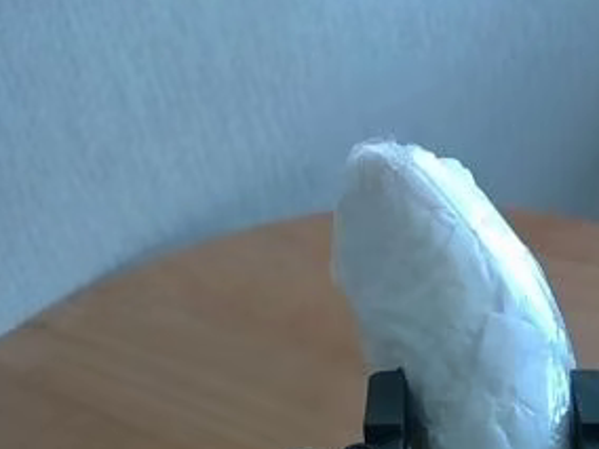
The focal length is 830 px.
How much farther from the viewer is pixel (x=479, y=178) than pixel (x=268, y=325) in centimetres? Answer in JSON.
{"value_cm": 30.6}
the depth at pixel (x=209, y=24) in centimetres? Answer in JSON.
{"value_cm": 54.4}
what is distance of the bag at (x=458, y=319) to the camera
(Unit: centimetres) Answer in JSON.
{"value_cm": 16.5}
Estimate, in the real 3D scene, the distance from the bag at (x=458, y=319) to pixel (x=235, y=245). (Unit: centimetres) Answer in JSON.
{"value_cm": 40.0}
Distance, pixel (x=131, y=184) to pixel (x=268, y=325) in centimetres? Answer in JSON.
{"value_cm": 13.8}
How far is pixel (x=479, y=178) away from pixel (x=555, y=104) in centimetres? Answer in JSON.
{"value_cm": 12.8}
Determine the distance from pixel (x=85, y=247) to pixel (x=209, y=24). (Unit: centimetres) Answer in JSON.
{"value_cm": 16.3}
